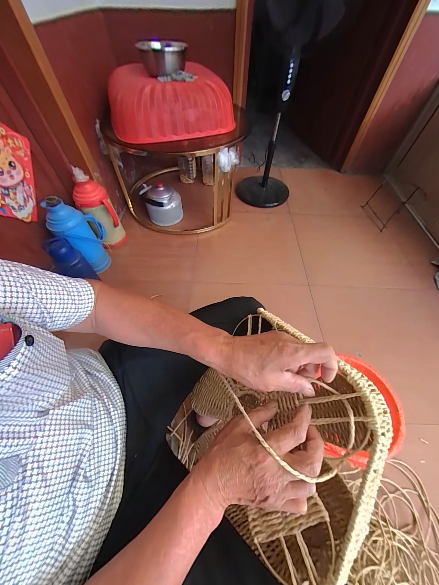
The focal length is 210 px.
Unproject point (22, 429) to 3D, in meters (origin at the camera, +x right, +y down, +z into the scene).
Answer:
(-0.204, 0.143, 0.221)

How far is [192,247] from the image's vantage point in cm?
119.2

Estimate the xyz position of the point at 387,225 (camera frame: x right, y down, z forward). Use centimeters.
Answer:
(102.0, -40.9, 129.3)

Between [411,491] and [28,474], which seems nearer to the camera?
[28,474]

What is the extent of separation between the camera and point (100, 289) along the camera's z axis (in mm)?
332

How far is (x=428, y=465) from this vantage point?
678 mm

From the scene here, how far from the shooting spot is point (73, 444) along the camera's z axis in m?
0.27

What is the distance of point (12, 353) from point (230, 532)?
359 millimetres

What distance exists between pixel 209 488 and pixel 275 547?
0.560 feet

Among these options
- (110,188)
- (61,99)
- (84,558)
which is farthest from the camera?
(110,188)

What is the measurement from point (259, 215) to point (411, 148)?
1.29 meters

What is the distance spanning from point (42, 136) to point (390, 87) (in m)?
1.97

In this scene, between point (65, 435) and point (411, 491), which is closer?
point (65, 435)

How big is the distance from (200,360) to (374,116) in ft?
6.83

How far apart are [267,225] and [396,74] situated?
4.073ft

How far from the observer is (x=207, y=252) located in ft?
3.82

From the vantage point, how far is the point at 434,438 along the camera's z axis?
0.72 meters

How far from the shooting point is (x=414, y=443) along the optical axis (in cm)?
71.1

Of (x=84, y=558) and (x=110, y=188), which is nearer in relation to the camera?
(x=84, y=558)

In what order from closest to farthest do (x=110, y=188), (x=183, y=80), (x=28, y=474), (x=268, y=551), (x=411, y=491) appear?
(x=28, y=474) < (x=268, y=551) < (x=411, y=491) < (x=183, y=80) < (x=110, y=188)

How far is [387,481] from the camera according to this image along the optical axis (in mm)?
652

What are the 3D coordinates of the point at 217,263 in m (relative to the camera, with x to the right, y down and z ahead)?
(-0.010, -0.155, 1.133)

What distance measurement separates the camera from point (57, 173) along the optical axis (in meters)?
0.92
